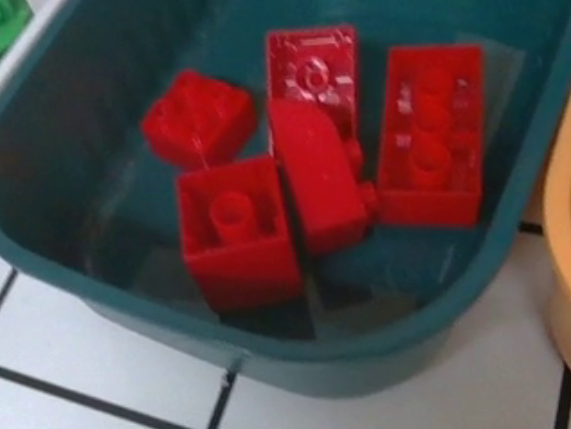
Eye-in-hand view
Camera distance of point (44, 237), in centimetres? 23.8cm
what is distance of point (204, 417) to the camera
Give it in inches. 9.0in
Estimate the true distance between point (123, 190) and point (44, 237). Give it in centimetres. 4.8cm
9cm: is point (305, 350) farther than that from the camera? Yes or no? yes
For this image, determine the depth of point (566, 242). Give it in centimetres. 17.2cm
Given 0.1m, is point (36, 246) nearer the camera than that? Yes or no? no
